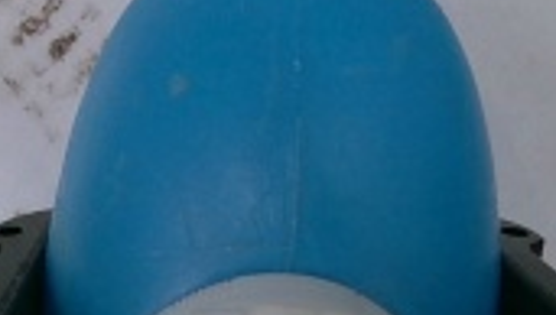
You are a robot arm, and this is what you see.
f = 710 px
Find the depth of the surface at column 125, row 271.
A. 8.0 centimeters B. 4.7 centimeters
A

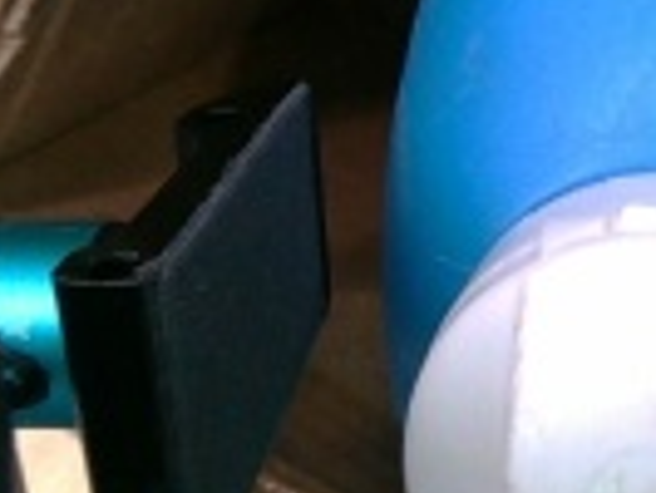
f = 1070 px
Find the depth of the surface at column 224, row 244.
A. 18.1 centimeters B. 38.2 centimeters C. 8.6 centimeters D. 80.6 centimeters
C

